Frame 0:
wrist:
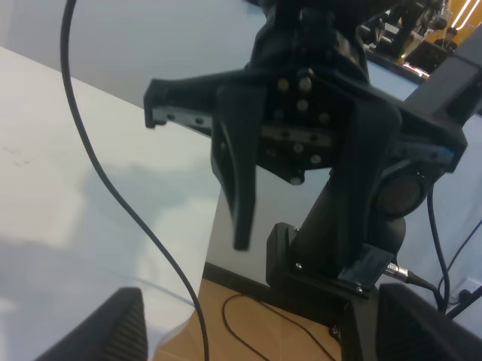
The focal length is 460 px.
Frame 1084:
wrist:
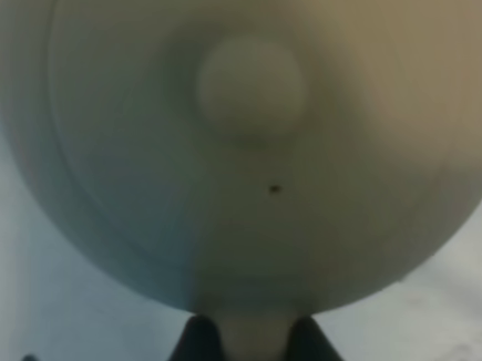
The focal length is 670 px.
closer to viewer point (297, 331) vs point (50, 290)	Point (297, 331)
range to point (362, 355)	273 millimeters
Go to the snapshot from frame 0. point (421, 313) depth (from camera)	95 millimeters
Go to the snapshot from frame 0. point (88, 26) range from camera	984 millimeters
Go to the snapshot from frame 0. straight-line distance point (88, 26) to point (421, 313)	1029 millimeters
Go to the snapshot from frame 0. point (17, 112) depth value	536 millimeters
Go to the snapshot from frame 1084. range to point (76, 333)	276 millimeters
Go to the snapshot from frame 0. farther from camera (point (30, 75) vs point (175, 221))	Point (30, 75)
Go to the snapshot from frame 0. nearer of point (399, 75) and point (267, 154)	Point (267, 154)
